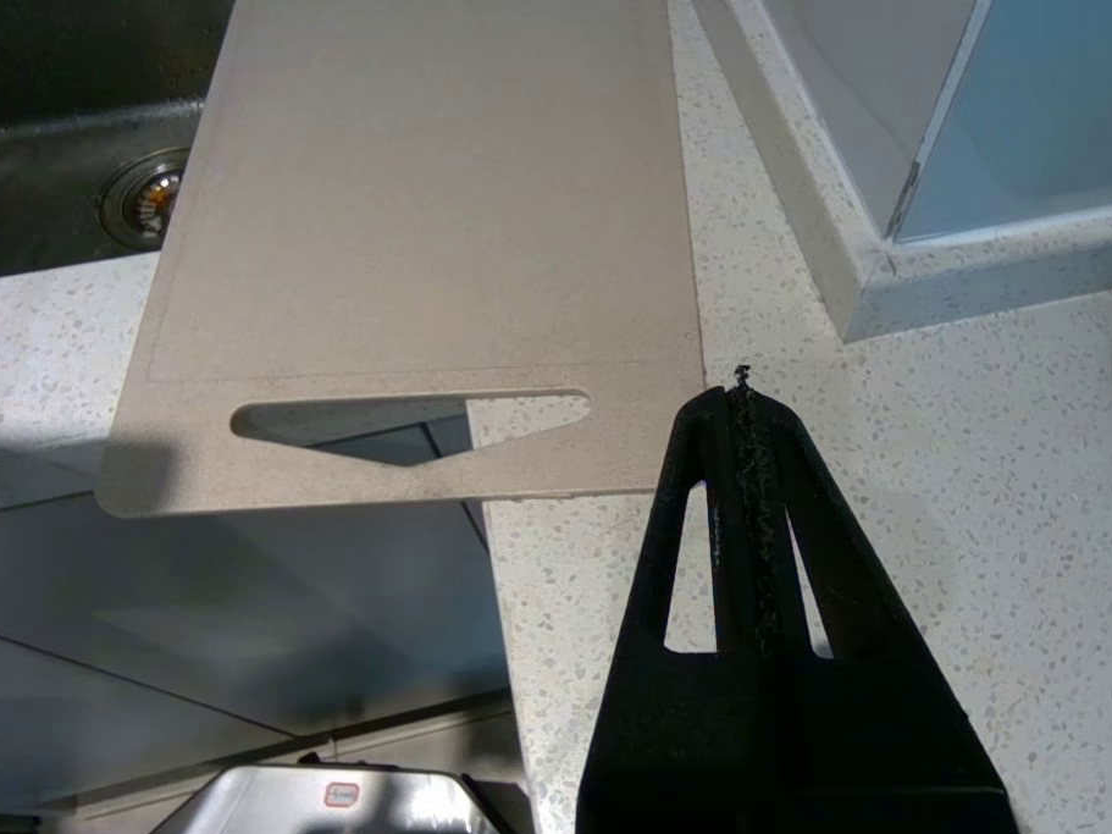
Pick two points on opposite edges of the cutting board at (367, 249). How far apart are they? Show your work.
Actual size ≈ 25.4 cm
Edge pixels: (160, 259), (688, 234)
Apparent size = √((688 − 160)² + (259 − 234)²) = 529 px
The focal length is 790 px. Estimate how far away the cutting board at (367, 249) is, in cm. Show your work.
Distance from the camera = focal length × actual size ÷ apparent size = 790 × 25.4 ÷ 529 = 37.9 cm
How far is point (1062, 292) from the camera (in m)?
0.37
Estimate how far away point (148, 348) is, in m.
0.35
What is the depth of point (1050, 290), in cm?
36.9
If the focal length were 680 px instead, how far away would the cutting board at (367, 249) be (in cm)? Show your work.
Distance from the camera = focal length × actual size ÷ apparent size = 680 × 25.4 ÷ 529 = 32.7 cm
